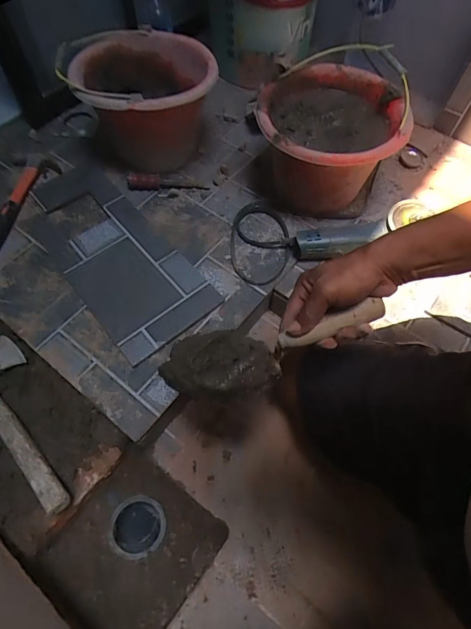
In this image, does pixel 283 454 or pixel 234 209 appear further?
pixel 234 209

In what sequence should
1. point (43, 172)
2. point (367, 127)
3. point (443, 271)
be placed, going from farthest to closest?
point (43, 172), point (367, 127), point (443, 271)

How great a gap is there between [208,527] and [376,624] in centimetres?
28.1

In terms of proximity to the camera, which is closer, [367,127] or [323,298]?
[323,298]

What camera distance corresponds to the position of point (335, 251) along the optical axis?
756 millimetres

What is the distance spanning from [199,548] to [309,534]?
0.181 metres

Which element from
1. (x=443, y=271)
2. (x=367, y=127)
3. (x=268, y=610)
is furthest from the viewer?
(x=367, y=127)

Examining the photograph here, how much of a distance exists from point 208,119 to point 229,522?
918 millimetres

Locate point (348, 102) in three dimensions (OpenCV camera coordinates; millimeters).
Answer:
(242, -453, 814)

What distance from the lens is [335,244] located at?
748 mm

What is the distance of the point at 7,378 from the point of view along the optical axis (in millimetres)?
674

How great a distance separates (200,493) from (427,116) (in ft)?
3.531

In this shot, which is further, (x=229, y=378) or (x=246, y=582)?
(x=246, y=582)

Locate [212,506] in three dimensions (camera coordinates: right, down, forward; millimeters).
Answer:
(-40, 324, 644)

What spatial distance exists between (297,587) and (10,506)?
459 mm

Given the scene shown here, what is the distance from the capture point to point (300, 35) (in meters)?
1.042

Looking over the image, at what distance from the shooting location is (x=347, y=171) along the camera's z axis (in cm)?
71.5

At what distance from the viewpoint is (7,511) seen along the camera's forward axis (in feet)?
1.898

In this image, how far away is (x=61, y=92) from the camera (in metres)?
0.942

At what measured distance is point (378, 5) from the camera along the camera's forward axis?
39.25 inches

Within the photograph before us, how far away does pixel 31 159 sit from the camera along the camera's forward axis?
0.903 meters

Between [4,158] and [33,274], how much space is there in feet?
1.212

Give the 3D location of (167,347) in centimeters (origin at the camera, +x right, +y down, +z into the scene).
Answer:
(-12.1, 5.8, 68.0)
